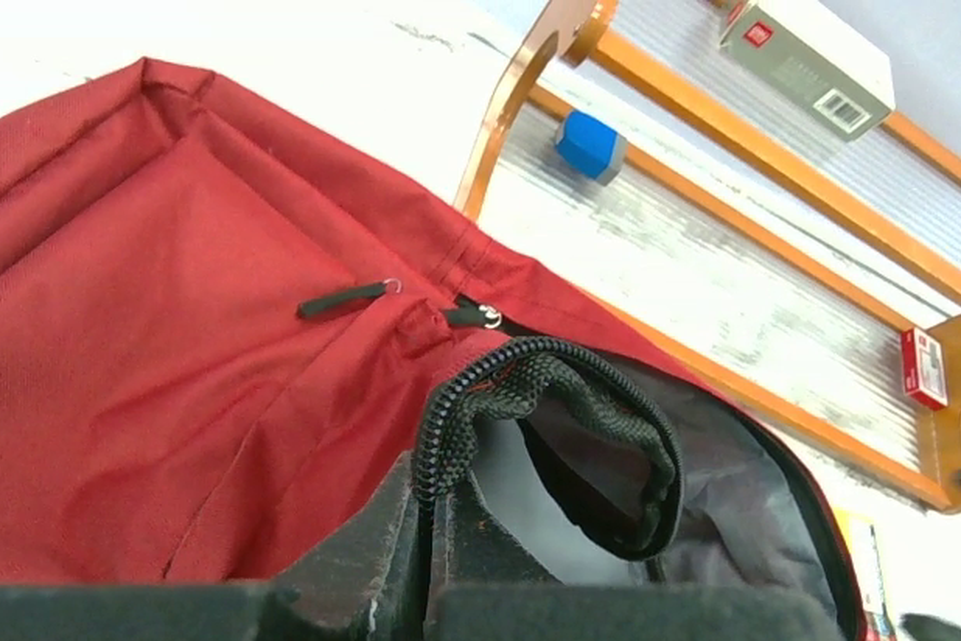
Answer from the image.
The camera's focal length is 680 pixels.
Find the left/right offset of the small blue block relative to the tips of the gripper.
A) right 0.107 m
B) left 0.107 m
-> A)
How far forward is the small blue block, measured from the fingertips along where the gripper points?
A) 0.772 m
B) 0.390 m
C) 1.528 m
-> B)
